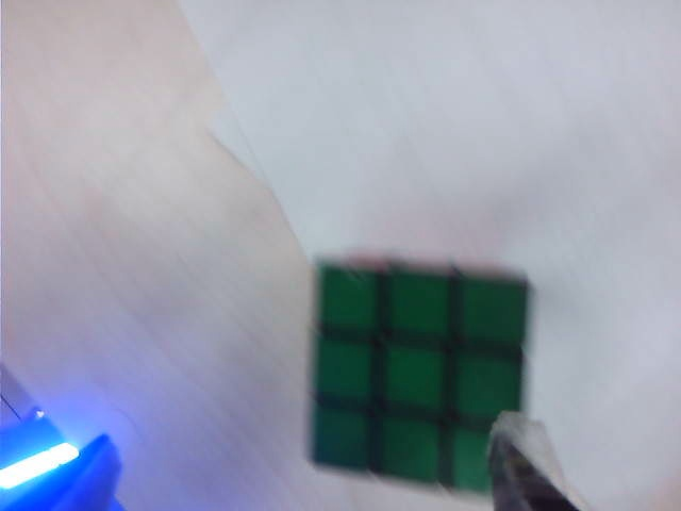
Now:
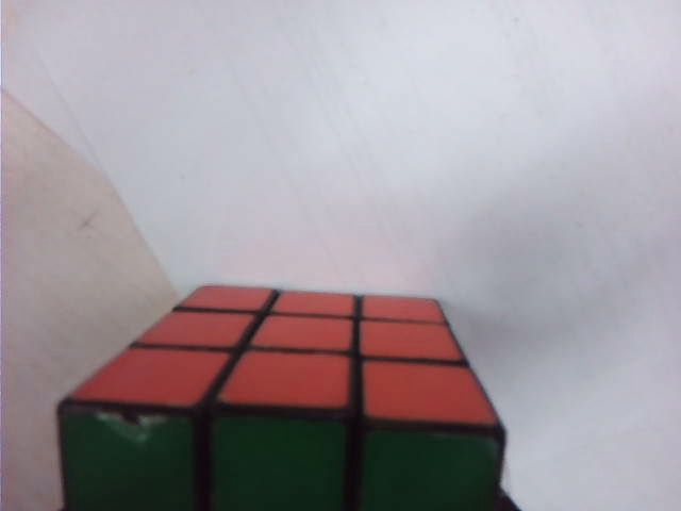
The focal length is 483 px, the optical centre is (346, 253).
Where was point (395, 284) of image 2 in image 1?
[444, 246]
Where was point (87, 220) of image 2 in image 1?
[261, 212]
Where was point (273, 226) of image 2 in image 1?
[368, 211]
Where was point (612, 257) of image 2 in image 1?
[588, 224]
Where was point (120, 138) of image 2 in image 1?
[282, 164]
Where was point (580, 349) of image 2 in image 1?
[572, 288]
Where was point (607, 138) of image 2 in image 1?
[576, 149]
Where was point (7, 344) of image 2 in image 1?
[208, 289]
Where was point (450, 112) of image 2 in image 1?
[475, 139]
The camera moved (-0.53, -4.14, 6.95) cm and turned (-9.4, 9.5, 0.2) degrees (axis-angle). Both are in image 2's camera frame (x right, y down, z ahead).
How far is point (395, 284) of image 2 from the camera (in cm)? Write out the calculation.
Same point in image 1: (444, 246)
Lens distortion: small
With the camera's turn undone = (444, 246) rotated by (9.4, -9.5, -0.2) degrees = (363, 166)
Parallax in y = 166 - 284 = -118 px
Pixels from centre = 166 - 253 = -87 px
Depth = (focal length * move down - pixels from centre * move ahead) / parallax = (483 * (-4.14) - (-87) * 6.95) / (-118) = (-1999.62 - (-604.65)) / (-118) = -1394.97 / (-118) = 11.8 cm
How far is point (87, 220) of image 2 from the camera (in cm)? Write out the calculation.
Same point in image 1: (261, 212)
Lens distortion: small
With the camera's turn undone = (261, 212) rotated by (9.4, -9.5, -0.2) degrees = (171, 127)
Parallax in y = 127 - 220 = -93 px
Pixels from centre = 127 - 253 = -126 px
Depth = (focal length * move down - pixels from centre * move ahead) / parallax = (483 * (-4.14) - (-126) * 6.95) / (-93) = (-1999.62 - (-875.7)) / (-93) = -1123.92 / (-93) = 12.1 cm
